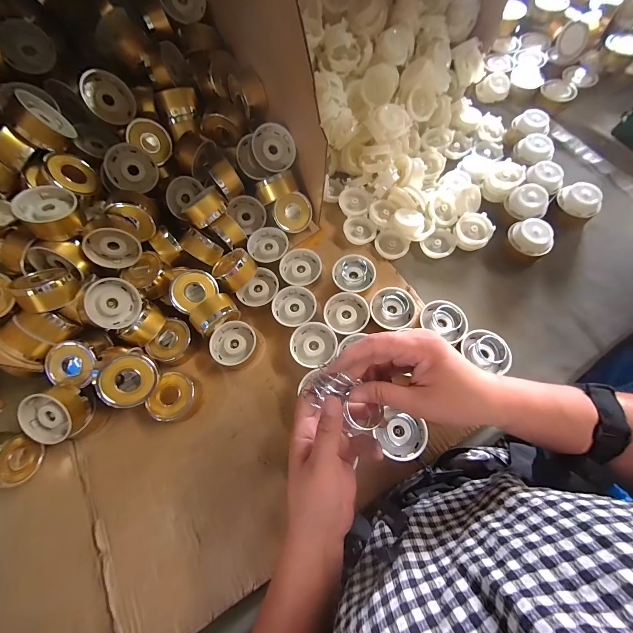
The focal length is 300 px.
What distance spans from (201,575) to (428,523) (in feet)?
0.932

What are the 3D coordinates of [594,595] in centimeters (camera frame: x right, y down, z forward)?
(14.4, 14.4, 15.3)

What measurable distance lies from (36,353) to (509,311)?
27.59 inches

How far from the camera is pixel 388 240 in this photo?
0.518 metres

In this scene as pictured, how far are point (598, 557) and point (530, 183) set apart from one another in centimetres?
50.5

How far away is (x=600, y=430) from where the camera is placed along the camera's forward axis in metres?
0.249

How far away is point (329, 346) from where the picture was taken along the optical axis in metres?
0.444

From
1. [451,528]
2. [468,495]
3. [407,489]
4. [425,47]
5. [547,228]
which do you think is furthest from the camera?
[425,47]

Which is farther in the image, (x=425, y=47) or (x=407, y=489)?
(x=425, y=47)

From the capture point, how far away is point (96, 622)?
35.0 centimetres

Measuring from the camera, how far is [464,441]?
398mm

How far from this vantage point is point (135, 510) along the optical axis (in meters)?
0.389

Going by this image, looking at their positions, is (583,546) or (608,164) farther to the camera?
(608,164)

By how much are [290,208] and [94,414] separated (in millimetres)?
429

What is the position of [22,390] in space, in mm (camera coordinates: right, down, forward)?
(-501, 127, 505)

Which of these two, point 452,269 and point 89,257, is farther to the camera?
point 452,269

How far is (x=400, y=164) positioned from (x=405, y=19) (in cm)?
22.8

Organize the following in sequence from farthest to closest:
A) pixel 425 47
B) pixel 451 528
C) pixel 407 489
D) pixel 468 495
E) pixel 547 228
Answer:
pixel 425 47
pixel 547 228
pixel 407 489
pixel 468 495
pixel 451 528

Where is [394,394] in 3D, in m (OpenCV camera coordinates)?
(0.066, 0.066, 0.252)

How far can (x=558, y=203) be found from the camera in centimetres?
49.4

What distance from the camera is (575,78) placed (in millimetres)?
589

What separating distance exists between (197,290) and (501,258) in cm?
49.6

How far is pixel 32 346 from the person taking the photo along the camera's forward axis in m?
0.408
